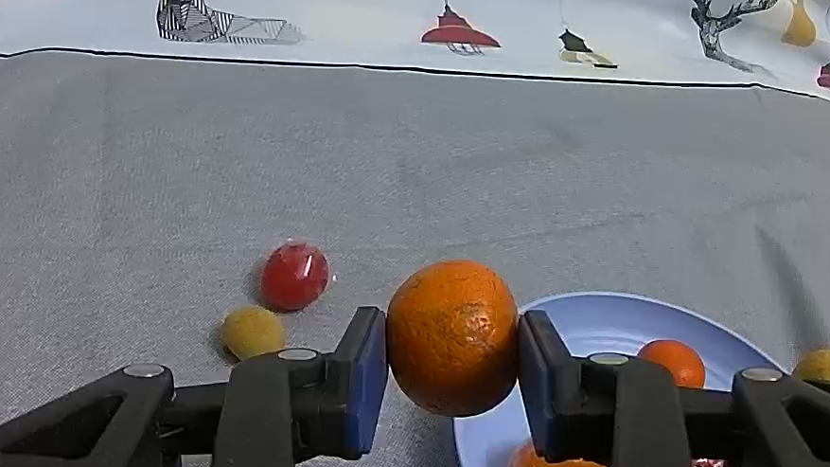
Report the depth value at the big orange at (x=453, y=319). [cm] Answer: Approximately 14.2 cm
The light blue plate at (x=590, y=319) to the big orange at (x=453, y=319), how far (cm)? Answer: Approximately 22.3 cm
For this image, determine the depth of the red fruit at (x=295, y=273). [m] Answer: Approximately 0.317 m
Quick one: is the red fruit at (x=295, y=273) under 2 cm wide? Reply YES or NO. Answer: NO
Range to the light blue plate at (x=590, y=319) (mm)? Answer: Approximately 348 mm
